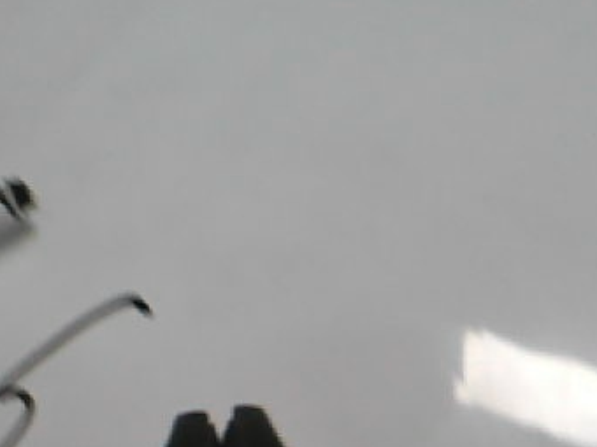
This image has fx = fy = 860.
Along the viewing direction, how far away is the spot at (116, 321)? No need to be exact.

30 centimeters.

